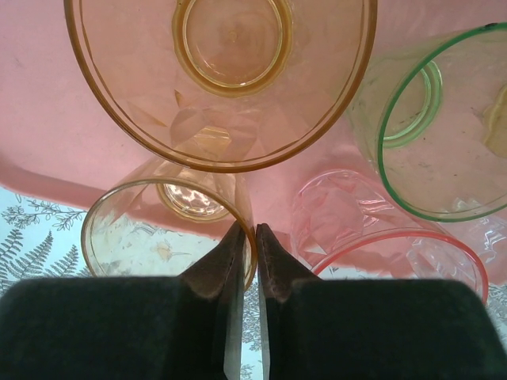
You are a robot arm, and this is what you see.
(1) Relative to the gripper, how far over to the left or right is the floral cloth near [40, 229]?
Solution: 150 millimetres left
(2) Robot, how far forward along the gripper's axis is the floral cloth near [40, 229] from your fingertips?
Solution: 35 millimetres
(3) Does the pink tray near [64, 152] appear on the right-hand side relative to the gripper?
Solution: no
